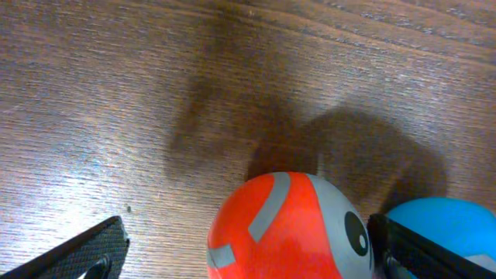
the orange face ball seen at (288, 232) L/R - right
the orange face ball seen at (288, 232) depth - 7.5 cm
